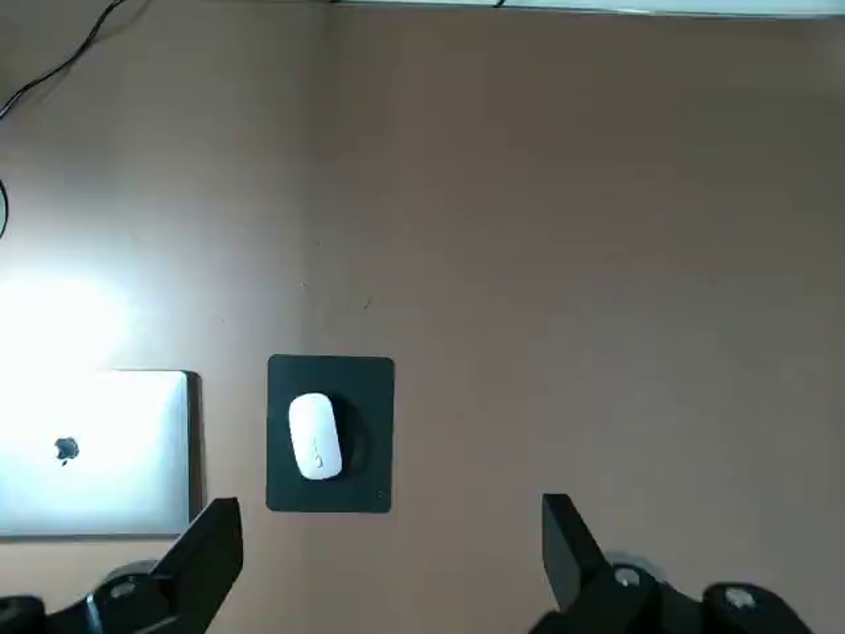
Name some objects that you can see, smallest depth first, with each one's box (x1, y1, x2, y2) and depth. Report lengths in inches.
white computer mouse: [289, 394, 342, 479], 25.1 in
silver laptop: [0, 371, 191, 539], 25.6 in
dark green mouse pad: [267, 355, 395, 512], 26.3 in

